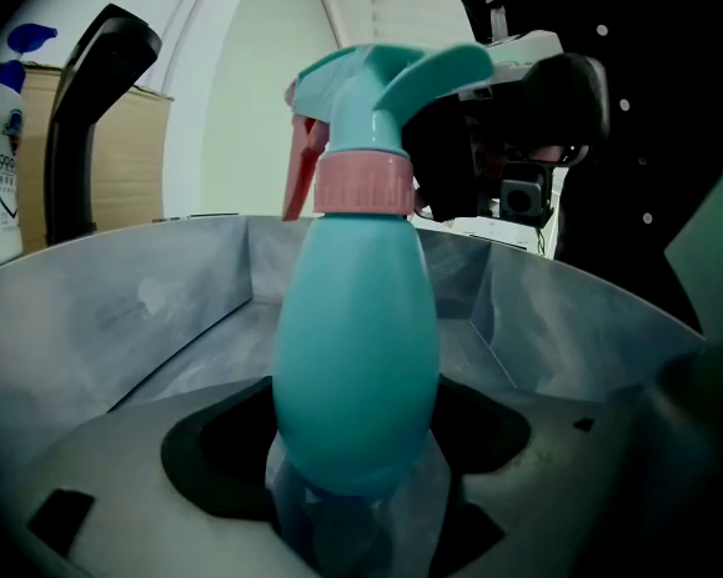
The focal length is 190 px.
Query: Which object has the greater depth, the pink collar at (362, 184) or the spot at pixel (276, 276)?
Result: the spot at pixel (276, 276)
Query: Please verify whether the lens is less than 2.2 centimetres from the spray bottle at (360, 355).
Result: nope
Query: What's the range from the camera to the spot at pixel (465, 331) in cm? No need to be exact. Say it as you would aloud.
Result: twenty-four centimetres
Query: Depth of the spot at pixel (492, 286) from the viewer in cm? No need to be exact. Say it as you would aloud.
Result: twenty-two centimetres
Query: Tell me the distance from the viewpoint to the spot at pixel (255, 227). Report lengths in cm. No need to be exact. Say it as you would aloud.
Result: twenty-four centimetres
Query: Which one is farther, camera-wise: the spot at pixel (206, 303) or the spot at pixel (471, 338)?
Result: the spot at pixel (471, 338)
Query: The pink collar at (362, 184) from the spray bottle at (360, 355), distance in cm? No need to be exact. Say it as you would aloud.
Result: five centimetres
